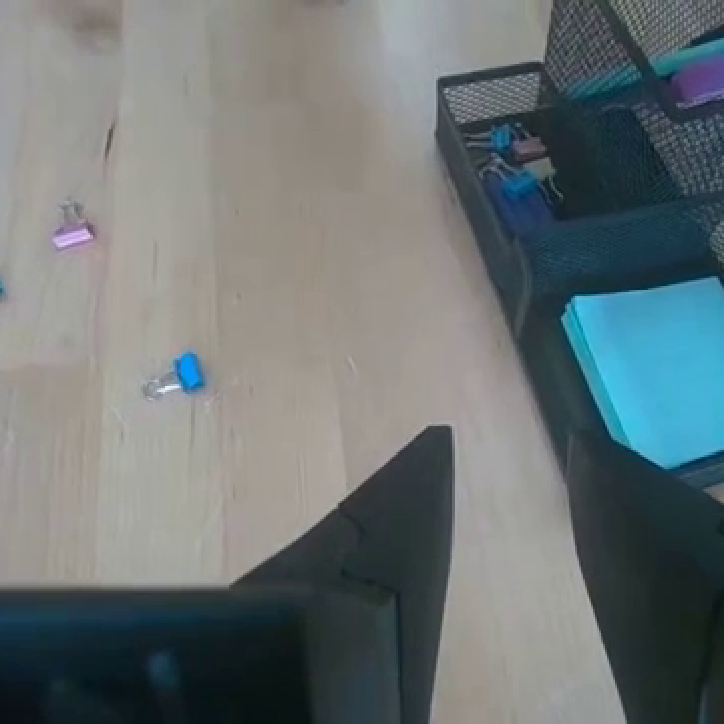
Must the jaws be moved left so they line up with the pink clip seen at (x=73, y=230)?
yes
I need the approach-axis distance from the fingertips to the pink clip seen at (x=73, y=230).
Looking down the gripper's axis, the fingertips are behind the pink clip seen at (x=73, y=230) by 20.0 centimeters.
